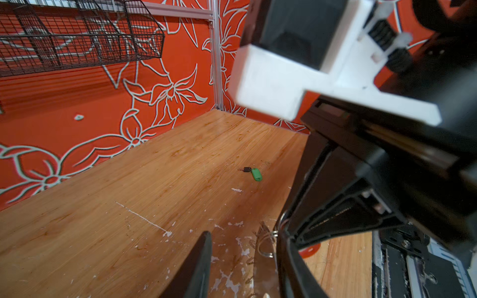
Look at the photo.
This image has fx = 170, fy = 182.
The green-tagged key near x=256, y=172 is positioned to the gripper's right.
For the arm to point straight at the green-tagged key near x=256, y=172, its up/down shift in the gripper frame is 20.1 cm down.
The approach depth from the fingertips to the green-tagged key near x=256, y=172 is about 33.9 cm.
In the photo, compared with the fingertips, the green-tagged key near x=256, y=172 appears higher.
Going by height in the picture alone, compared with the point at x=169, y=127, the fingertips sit lower.
